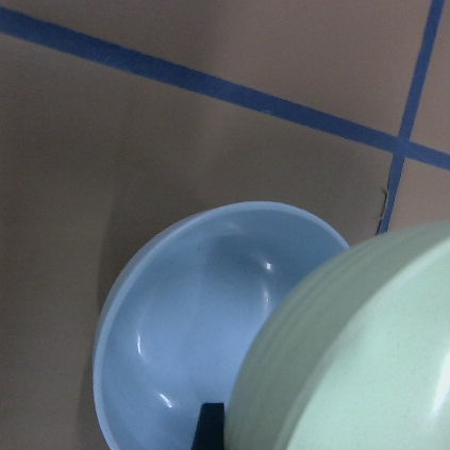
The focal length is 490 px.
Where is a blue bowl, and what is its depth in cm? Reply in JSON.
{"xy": [188, 305], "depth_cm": 24.8}
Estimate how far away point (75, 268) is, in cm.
23.0
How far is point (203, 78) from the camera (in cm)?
23.8
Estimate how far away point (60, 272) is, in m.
0.228
